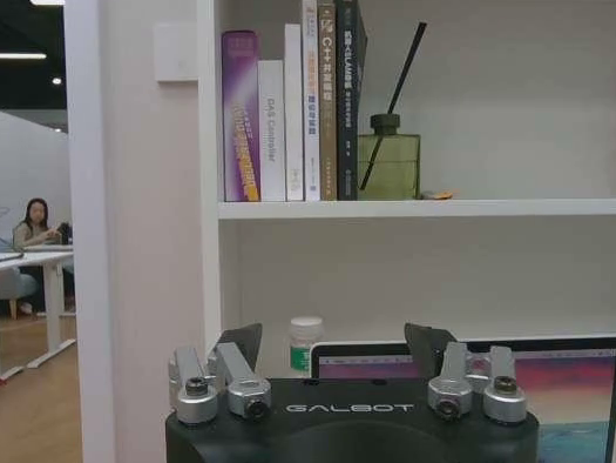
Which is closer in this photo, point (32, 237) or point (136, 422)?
point (136, 422)

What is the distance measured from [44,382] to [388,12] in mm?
2961

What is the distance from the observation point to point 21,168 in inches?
184.29

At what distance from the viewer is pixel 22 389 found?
268.6 cm

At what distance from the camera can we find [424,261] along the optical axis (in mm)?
763

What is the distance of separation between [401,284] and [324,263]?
0.134 m

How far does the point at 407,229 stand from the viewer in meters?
0.758

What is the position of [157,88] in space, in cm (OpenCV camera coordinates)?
(-23.6, -22.5, 72.6)

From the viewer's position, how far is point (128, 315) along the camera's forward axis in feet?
2.446

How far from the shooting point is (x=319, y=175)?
0.556 metres

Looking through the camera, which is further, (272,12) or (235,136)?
(272,12)

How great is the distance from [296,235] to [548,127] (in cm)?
45.5

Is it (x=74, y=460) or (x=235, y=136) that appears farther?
(x=74, y=460)

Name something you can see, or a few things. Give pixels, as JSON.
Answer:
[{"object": "green glass bottle", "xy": [387, 159]}]

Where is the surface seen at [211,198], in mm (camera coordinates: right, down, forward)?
(-103, -36, 497)

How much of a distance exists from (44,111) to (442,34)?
5.671 meters

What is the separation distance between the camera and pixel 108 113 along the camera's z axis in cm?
72.2

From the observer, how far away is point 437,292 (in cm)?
76.8
